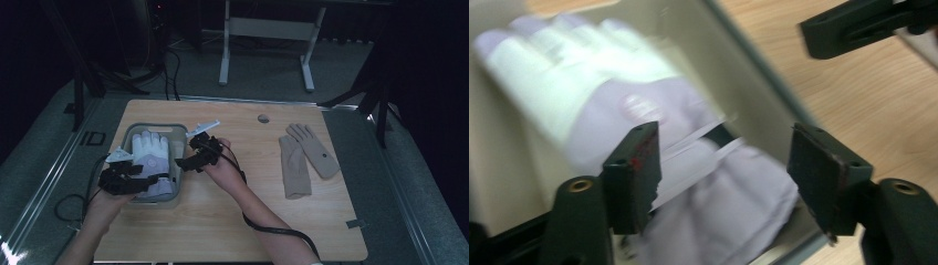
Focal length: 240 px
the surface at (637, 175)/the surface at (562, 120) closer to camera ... the surface at (637, 175)
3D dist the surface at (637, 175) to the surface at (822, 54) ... 4in
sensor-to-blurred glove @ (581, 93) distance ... 6in
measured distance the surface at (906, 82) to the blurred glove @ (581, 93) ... 16in
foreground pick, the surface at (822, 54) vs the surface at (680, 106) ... the surface at (822, 54)
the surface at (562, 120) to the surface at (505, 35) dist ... 4in
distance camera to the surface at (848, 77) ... 12in
